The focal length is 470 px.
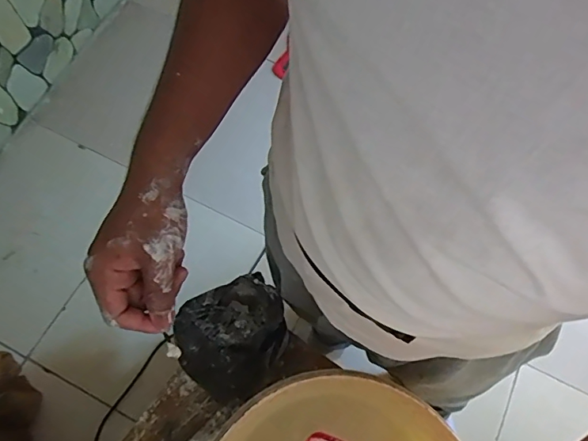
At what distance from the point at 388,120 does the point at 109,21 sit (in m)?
1.801

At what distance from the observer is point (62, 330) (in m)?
1.278

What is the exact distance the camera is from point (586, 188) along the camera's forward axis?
18.7 centimetres

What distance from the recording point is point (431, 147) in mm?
229

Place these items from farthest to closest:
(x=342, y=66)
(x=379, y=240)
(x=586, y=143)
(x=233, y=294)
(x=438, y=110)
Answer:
(x=233, y=294), (x=379, y=240), (x=342, y=66), (x=438, y=110), (x=586, y=143)

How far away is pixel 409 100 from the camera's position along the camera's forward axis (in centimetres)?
22.2

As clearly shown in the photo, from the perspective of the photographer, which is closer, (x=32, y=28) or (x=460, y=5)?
(x=460, y=5)

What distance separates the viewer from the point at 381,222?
11.43 inches

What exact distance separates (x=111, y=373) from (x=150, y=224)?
1.056 m

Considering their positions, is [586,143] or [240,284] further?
[240,284]

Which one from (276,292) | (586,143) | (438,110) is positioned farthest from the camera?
(276,292)

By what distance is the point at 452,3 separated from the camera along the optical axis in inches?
7.11

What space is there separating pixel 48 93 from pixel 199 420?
1242 millimetres

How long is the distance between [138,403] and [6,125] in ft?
2.958

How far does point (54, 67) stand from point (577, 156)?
1710 millimetres

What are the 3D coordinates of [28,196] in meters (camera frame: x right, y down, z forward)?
(-0.824, -0.075, 1.500)

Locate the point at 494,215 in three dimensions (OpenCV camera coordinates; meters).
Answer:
(0.098, -0.002, 0.229)

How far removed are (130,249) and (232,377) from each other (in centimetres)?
47.0

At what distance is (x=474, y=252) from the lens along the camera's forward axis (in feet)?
0.877

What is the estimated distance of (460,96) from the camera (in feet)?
0.663

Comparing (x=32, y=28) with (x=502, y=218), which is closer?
(x=502, y=218)

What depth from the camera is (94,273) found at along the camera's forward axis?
0.354 metres

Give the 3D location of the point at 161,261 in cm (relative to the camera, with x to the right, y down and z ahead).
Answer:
(-9.8, 3.0, 35.5)
